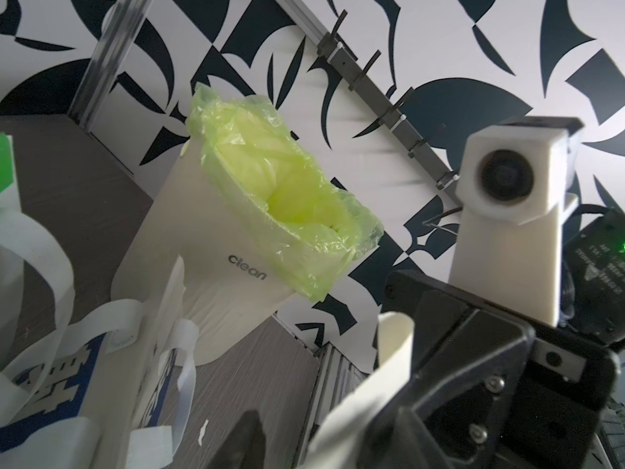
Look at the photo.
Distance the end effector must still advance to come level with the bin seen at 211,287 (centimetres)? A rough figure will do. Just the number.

27

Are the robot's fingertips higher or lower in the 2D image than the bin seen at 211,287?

lower

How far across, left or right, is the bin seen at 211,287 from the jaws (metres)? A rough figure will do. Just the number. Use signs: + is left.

+0.13

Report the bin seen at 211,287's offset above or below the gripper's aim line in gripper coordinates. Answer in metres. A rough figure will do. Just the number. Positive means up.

-0.13

